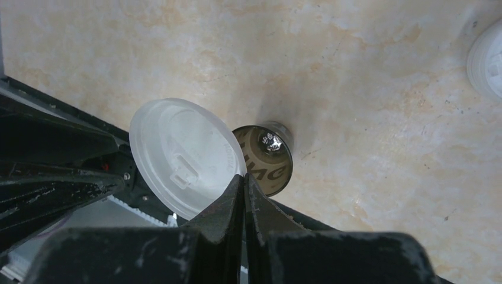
### How deep is the white sip lid at (185, 148) relative to the fingertips, in the gripper's pointing direction? A rough figure will do.
About 3 centimeters.

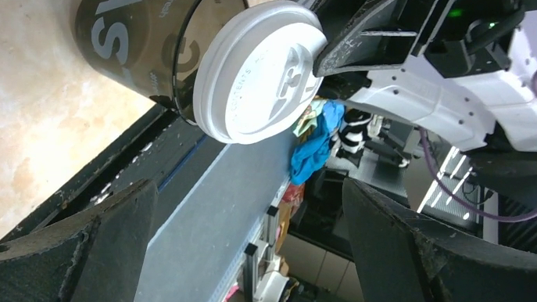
### How deep is the black cup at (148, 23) relative to the fingertips, in the gripper's pointing direction? A rough figure will do.
About 8 centimeters.

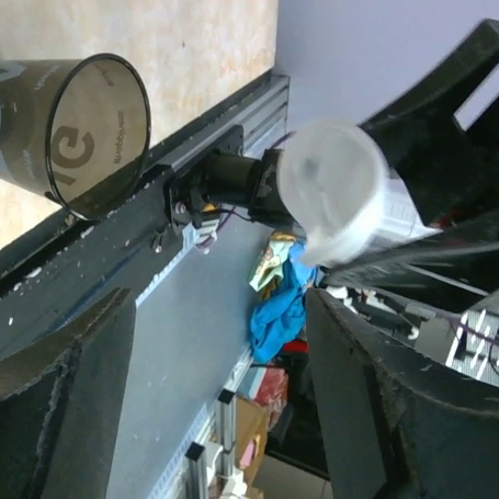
### How deep is the black cup relative to the fingertips, in the gripper's pointing direction? A rough figure will do.
About 10 centimeters.

